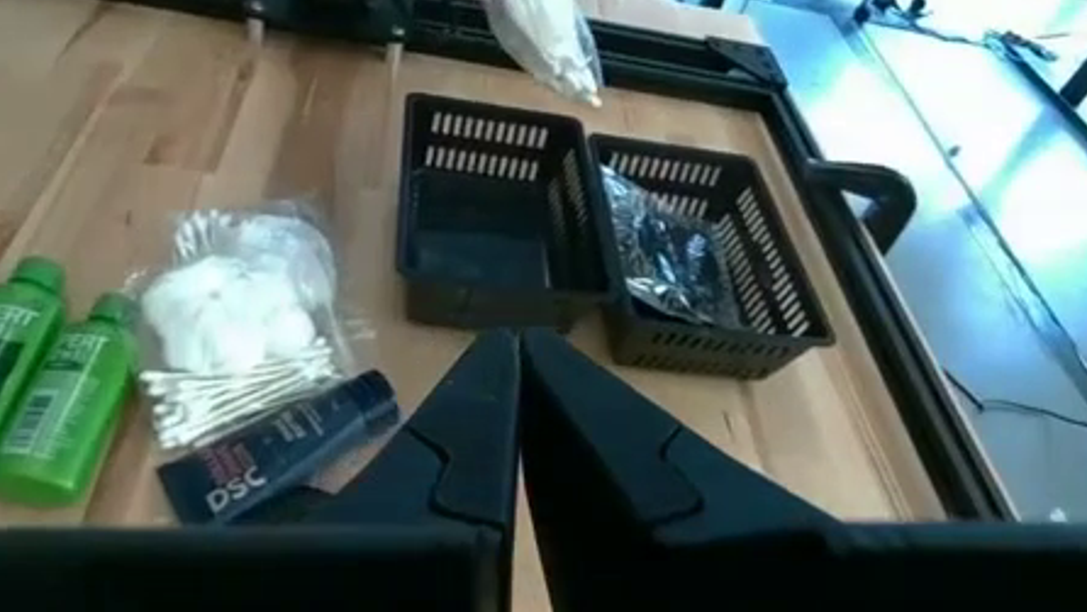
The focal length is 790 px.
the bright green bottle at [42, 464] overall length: 9.7 centimetres
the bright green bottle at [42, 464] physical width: 3.7 centimetres
